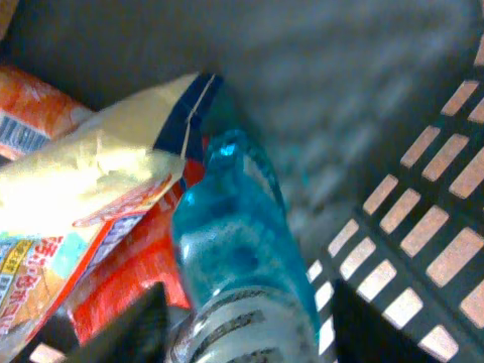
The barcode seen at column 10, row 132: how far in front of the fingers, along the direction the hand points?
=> 0.085 m
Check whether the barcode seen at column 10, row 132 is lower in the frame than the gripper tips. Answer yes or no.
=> No
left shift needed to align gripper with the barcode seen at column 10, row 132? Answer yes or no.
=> Yes
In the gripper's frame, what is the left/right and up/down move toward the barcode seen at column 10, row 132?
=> Left 0.120 m / up 0.023 m
